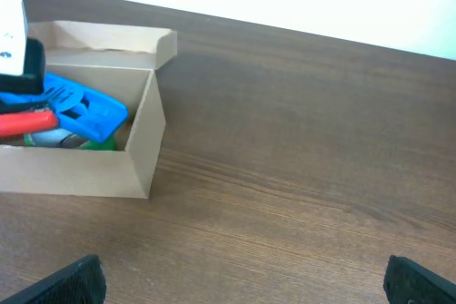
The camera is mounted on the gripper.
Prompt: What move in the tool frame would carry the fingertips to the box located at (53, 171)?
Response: Left: 8.5 inches, down: 2.8 inches, forward: 8.5 inches.

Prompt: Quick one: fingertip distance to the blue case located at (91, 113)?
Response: About 12.5 inches.

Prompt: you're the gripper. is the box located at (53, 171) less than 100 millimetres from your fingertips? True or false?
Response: false

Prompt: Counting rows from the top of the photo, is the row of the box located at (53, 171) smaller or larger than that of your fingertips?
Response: Smaller.

